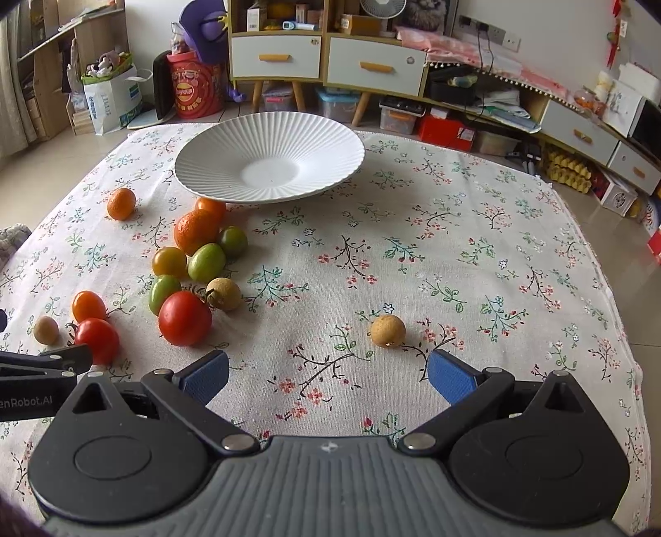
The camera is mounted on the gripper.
how far away is the tabletop near (475, 264) from the camera in this shot
(in cm)
The camera sees the tabletop near (475, 264) at a depth of 28.1 centimeters.

Of the spot at pixel (471, 144) and the empty white plate near (271, 163), is the latter farther from the camera? Return a boolean.
false

Please compute the straight-line distance between the empty white plate near (271, 163) and the tabletop near (475, 264). (in cm)
Measured in 3D, the distance from the empty white plate near (271, 163) to the tabletop near (475, 264) is 25.8 centimeters.

Estimate the distance from the camera to the spot at pixel (263, 327). (in cm)
Along the camera's viewing axis, the spot at pixel (263, 327) is 22.3 centimeters out.

Camera-to-spot at pixel (479, 118) range, in cm?
From the lens, the spot at pixel (479, 118) is about 100.7 centimeters away.

